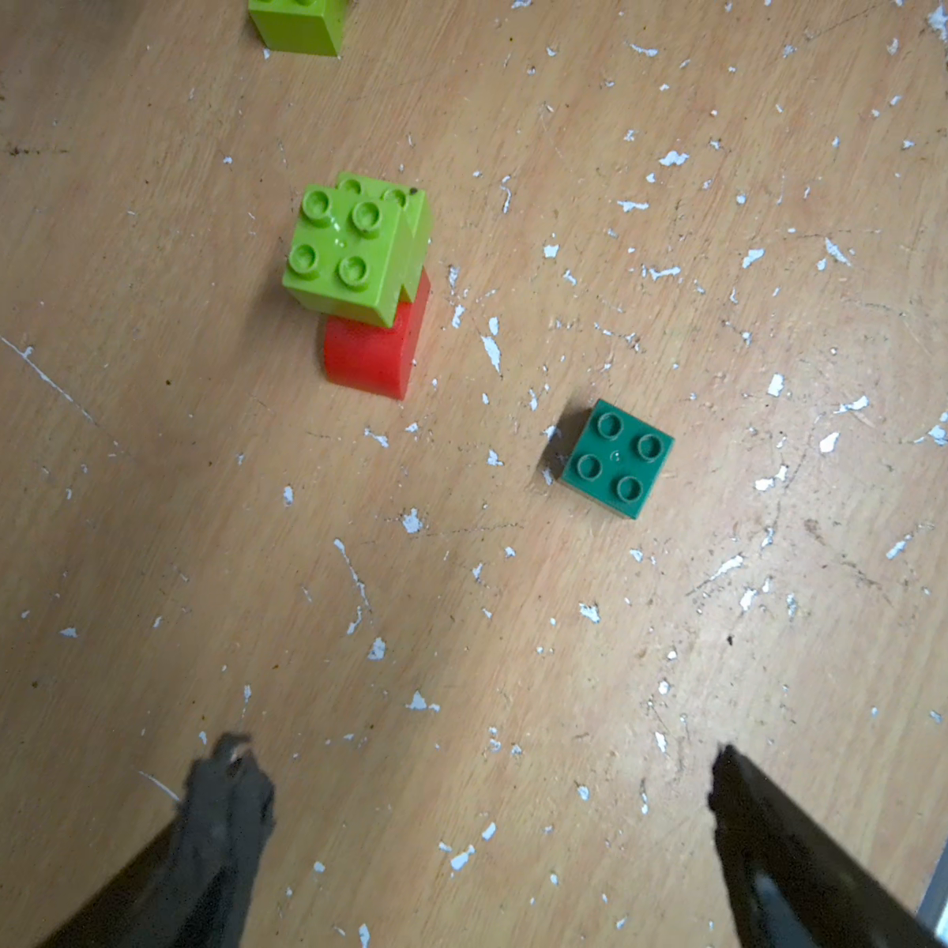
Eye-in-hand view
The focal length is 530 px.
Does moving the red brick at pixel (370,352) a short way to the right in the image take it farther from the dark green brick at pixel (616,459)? no
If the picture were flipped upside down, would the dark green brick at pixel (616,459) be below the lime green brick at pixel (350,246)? no
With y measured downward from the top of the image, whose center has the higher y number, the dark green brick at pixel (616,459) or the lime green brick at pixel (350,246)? the dark green brick
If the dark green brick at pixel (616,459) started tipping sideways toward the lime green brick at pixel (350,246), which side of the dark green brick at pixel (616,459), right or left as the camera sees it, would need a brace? left
